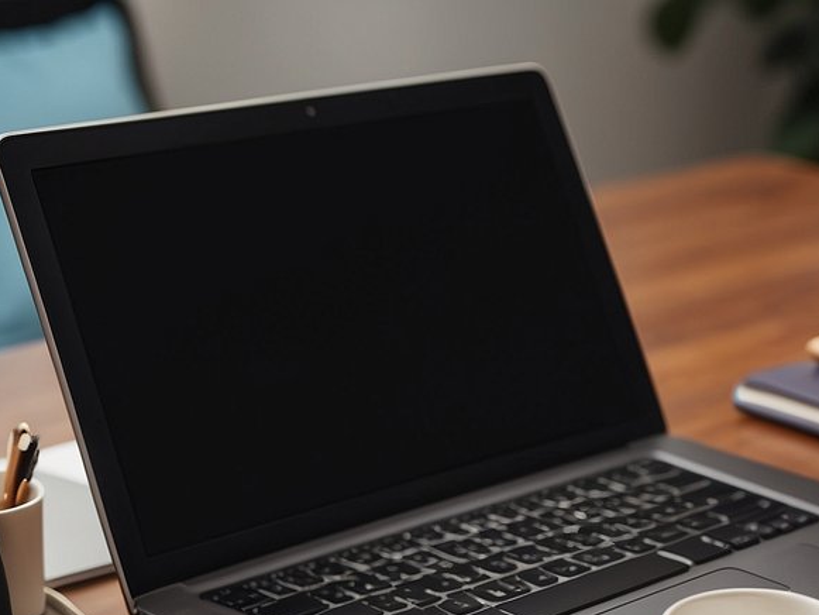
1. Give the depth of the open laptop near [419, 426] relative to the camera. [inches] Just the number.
44.4
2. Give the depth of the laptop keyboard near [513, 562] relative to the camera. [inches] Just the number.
42.0
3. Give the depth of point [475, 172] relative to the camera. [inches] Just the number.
46.1
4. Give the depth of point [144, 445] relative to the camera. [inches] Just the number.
40.9
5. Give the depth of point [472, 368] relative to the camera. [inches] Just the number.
45.3
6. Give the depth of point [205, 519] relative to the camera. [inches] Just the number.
41.5
